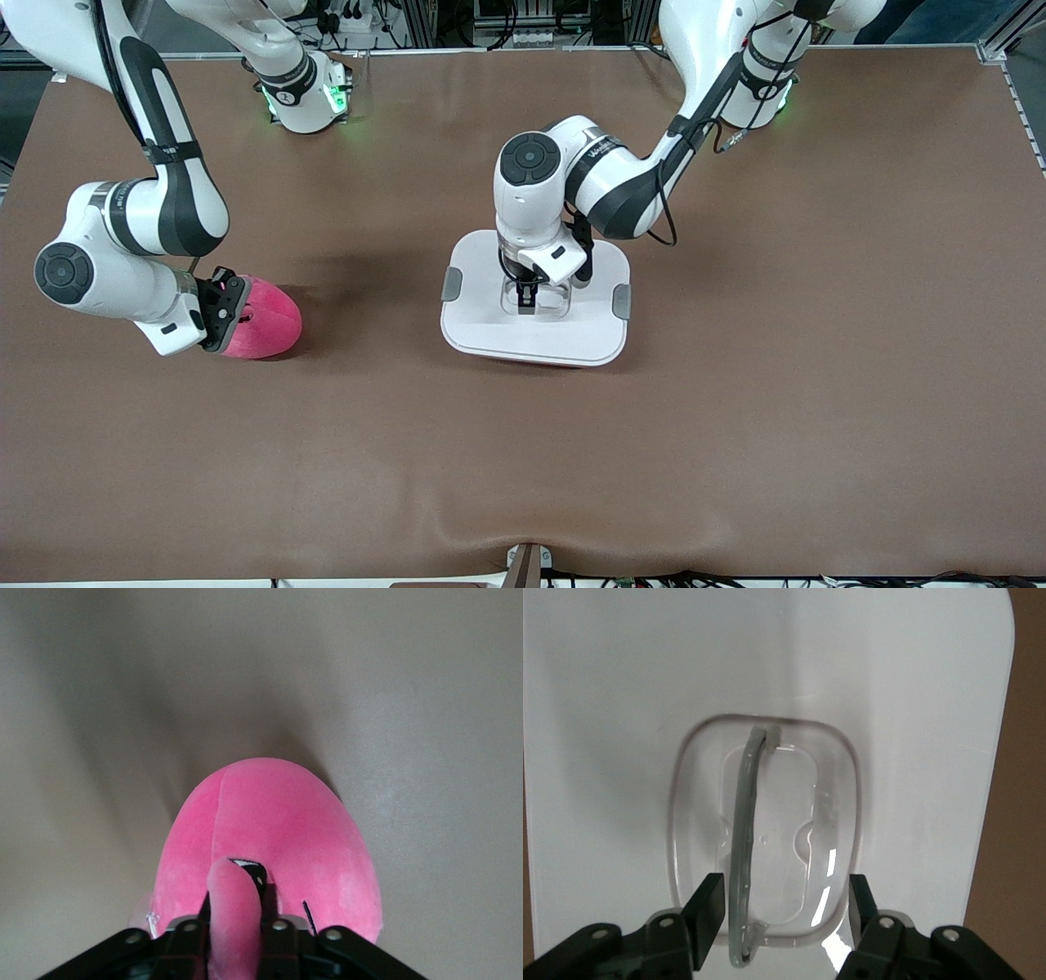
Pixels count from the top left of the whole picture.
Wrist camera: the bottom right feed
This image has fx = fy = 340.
### By how much, and which way, is the lid handle seen at (x=745, y=849) off to the side of the gripper, in meters? A rough figure will do.
0.02 m left.

